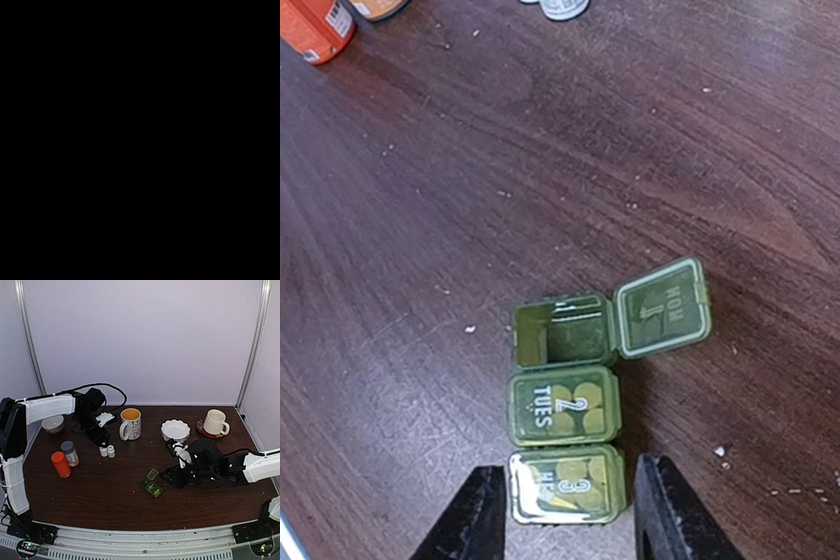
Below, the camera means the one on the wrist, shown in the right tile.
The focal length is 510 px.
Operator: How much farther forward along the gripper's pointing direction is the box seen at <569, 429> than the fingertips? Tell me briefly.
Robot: That'd be 61mm.
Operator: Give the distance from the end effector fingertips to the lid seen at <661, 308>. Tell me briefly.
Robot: I'd put it at 90mm.
